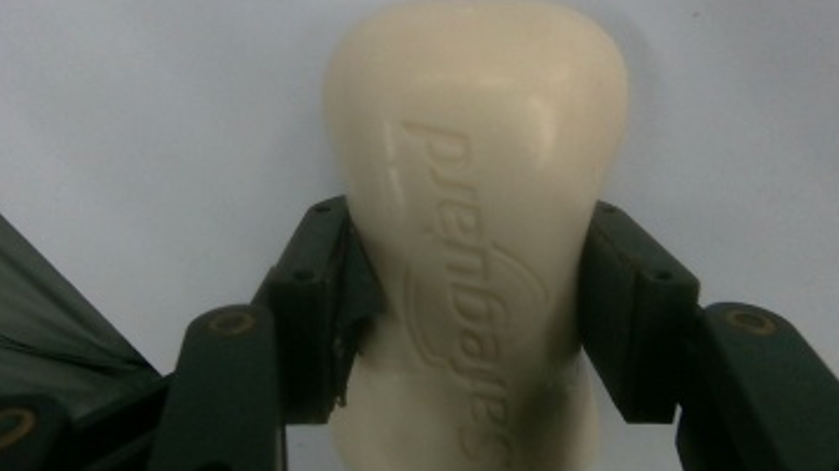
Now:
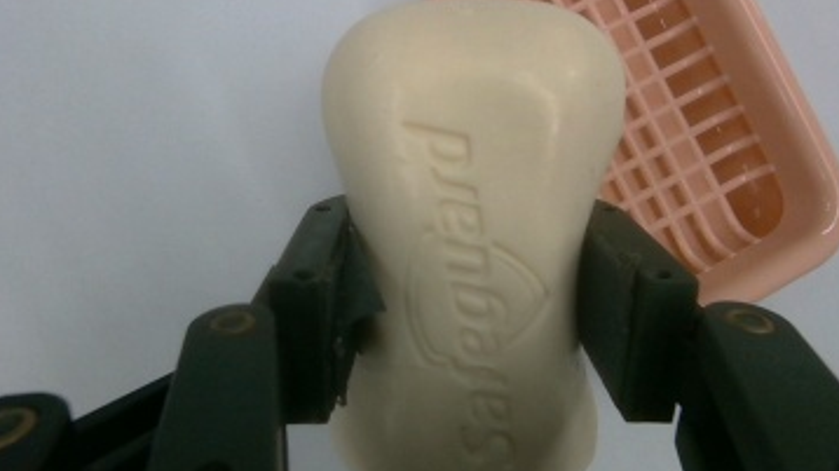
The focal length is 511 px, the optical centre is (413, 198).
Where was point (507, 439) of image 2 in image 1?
moved
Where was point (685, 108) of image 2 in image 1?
out of view
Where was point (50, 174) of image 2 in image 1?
hidden
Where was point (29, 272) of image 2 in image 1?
hidden
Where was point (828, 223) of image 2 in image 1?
out of view
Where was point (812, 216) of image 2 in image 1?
out of view
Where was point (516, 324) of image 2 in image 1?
moved
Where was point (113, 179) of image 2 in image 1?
[746, 277]
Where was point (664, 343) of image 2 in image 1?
on the gripper
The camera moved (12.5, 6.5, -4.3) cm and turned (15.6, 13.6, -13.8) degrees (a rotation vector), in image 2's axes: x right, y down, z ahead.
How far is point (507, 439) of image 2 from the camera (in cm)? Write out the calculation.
Same point in image 1: it moved, so can't triangulate
Estimated depth ≈ 8.2 cm
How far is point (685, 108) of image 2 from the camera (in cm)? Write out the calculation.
Same point in image 1: out of view, so can't triangulate
Estimated depth ≈ 15.1 cm
